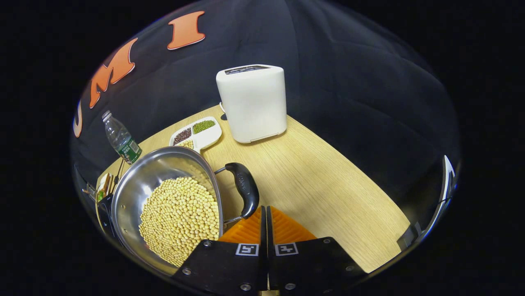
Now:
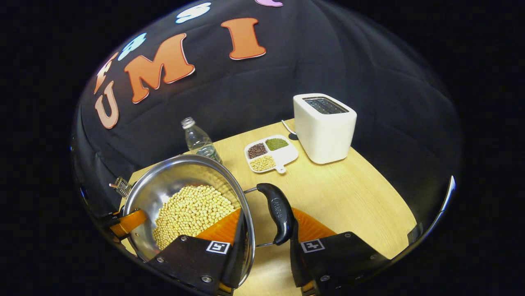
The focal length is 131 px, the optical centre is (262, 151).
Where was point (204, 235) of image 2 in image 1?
on the gripper
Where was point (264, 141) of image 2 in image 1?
[192, 126]
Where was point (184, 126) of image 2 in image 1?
[103, 120]
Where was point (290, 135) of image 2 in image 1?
[223, 115]
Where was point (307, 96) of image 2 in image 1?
[235, 68]
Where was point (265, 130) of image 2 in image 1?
[200, 114]
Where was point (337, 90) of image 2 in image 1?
[286, 66]
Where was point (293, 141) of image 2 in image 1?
[222, 121]
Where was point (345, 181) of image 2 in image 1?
[281, 164]
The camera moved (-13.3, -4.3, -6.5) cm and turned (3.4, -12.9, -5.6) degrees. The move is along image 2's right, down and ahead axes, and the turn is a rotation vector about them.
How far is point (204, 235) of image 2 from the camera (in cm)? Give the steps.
Match in image 1: it moves with the camera, so can't triangulate
Depth by eye ≈ 7.6 cm
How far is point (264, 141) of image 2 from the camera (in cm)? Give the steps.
Match in image 1: (192, 126)
Lens distortion: too large to triangulate
Depth by eye ≈ 47.3 cm
